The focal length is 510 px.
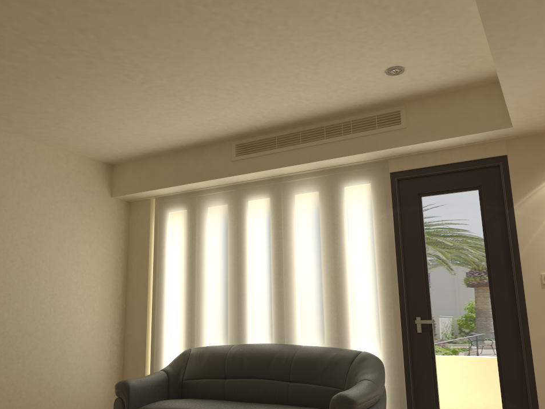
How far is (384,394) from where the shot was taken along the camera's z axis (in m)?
4.18

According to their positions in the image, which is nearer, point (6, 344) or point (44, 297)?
point (6, 344)

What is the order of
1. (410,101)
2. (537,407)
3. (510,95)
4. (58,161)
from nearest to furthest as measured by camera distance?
(510,95)
(537,407)
(410,101)
(58,161)

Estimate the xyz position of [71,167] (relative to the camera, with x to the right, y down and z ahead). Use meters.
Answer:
(-2.23, -0.41, 5.67)

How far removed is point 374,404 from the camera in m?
4.00

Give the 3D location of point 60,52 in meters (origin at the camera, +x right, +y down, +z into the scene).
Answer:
(-1.47, -1.05, 3.52)

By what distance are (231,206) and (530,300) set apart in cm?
303

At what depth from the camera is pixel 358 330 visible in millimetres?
4653

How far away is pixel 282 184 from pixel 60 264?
98.1 inches

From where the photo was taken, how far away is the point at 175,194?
6.01 meters

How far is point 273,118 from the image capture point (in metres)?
4.82

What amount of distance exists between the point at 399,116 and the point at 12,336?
4163mm

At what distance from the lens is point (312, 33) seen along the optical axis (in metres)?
3.35

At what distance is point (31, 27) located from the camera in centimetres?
321

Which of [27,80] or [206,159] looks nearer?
[27,80]

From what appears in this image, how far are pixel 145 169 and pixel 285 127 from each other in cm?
186

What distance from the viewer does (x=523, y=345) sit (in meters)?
4.00

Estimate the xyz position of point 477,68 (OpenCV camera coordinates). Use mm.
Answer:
(1567, -1041, 3889)

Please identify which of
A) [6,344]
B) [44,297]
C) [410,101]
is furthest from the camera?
[44,297]

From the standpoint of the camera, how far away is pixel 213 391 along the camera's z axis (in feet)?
15.6

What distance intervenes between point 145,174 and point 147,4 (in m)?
3.11

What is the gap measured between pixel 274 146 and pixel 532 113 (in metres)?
2.49

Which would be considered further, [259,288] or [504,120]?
[259,288]
